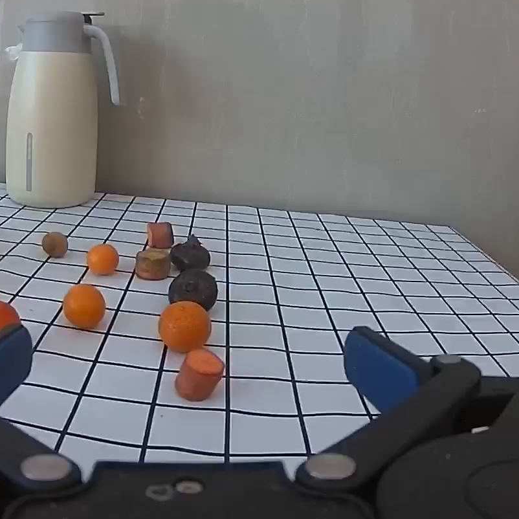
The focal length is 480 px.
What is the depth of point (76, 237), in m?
0.56
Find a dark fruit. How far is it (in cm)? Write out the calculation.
Position in the image: (193, 285)
Edges: (171, 283), (217, 292)
Apparent span = √((217 − 171)² + (292 − 283)²) = 47 px
Physical span ≈ 4.1 cm
Depth = focal length × physical span / apparent span = 480 × 4.1 / 47 = 41.9 cm
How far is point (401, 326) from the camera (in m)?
0.41
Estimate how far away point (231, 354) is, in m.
0.35
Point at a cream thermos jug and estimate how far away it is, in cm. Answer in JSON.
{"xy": [52, 104], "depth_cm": 61.6}
